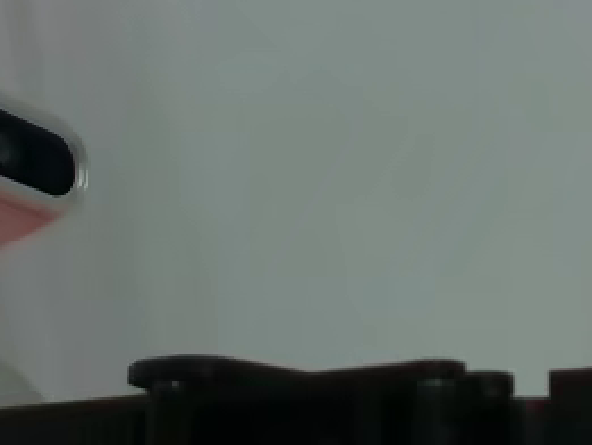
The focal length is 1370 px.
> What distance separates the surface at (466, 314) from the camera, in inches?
The camera is 28.4 in from the surface at (466, 314).
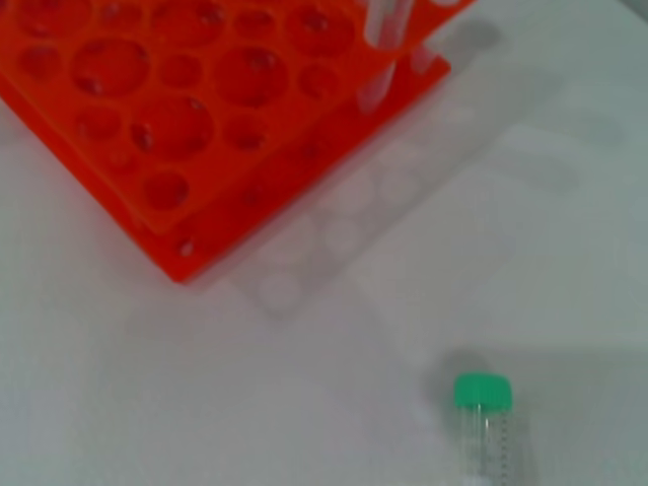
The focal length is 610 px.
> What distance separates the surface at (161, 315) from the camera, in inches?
The camera is 9.0 in from the surface at (161, 315).
